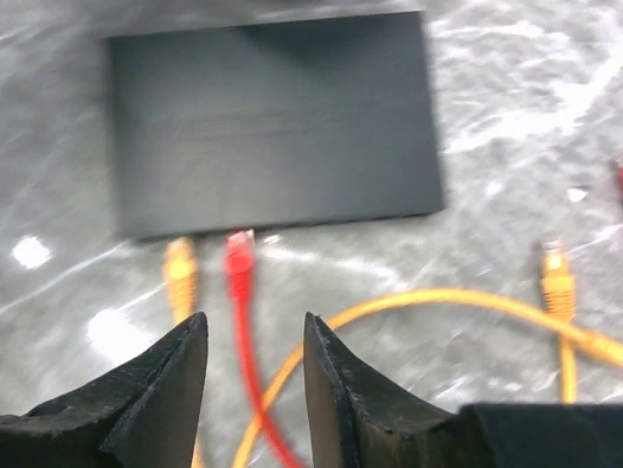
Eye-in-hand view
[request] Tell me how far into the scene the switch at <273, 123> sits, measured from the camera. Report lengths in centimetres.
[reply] 22.4 cm
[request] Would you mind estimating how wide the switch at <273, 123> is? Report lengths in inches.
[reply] 3.9 in
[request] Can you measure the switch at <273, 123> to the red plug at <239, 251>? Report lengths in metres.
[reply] 0.064 m
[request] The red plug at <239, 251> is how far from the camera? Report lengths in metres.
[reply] 0.228 m
